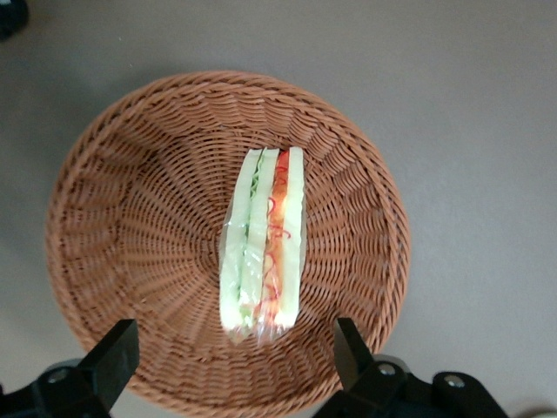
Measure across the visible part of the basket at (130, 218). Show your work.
True size ≈ 28.4 cm
Opposite edges: (46, 244), (409, 244)
Size in pixels = 409 - 46 = 363 px
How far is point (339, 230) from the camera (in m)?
0.297
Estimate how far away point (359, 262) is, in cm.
29.3
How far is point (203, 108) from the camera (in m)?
0.263
